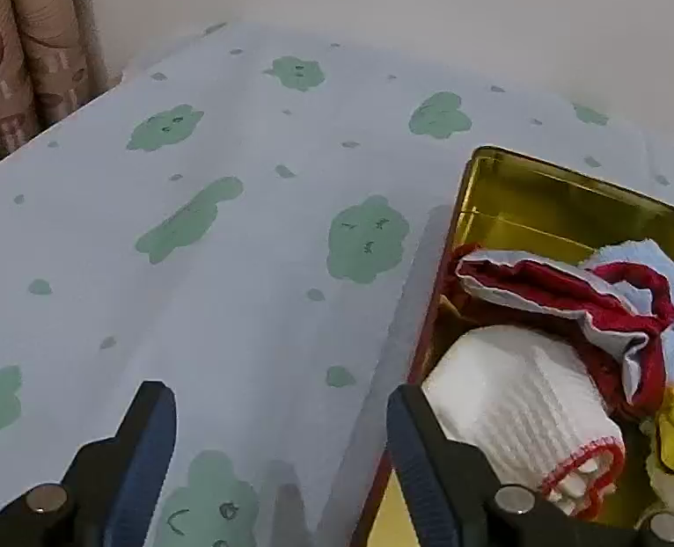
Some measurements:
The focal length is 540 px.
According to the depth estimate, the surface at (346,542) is 7 inches from the camera.
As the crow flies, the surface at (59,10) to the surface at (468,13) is 19 inches.
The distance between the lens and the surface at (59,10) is 22 inches.
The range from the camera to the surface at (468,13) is 17 inches.
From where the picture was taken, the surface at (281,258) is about 11 inches away.
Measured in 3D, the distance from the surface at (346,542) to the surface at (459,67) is 16 inches.
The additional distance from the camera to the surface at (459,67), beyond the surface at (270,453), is 10 inches.
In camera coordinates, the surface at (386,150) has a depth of 14 inches.
